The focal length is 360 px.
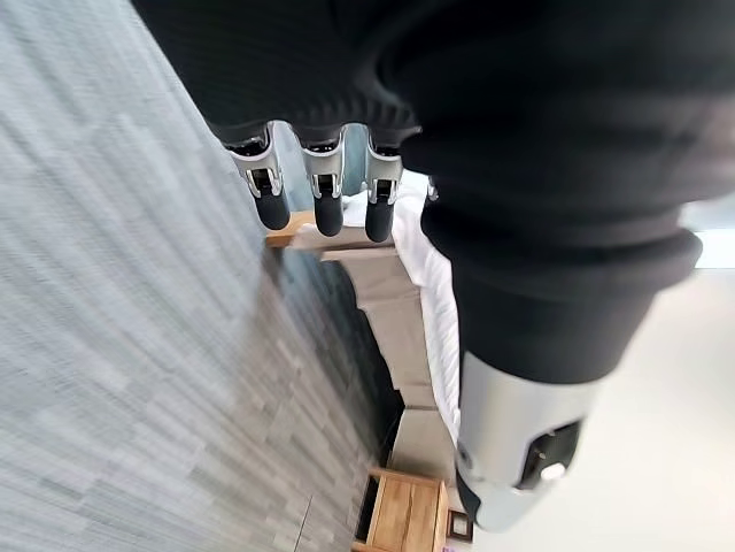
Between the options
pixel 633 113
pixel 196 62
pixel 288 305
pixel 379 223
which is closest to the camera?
pixel 633 113

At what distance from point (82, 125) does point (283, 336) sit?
609 mm

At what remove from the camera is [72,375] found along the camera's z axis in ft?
1.828

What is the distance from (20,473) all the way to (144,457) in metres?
0.191

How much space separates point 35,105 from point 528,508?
0.718 m

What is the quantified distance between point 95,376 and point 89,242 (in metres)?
0.216

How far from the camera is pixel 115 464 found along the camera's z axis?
62.5cm

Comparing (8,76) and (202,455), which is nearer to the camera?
(8,76)

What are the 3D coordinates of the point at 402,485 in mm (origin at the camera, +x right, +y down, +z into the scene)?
(121, 832, 1589)

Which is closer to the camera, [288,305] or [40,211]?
[40,211]

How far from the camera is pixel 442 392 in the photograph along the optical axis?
1119 mm

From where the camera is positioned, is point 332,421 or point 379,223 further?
point 332,421

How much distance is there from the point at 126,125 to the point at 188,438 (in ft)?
1.981

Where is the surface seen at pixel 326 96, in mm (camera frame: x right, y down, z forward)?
(-10, -44, 78)

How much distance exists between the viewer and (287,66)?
0.239 feet

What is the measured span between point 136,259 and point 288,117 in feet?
2.203

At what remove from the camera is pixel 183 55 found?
0.251ft

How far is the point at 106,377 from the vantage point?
60.0 centimetres

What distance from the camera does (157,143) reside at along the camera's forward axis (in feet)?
2.129

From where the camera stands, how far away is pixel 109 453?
0.615m

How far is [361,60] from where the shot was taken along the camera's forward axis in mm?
67

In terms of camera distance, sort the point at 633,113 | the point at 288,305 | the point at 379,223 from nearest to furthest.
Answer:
the point at 633,113
the point at 379,223
the point at 288,305

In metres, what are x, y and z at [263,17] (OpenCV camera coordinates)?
(-0.020, -0.050, 0.065)
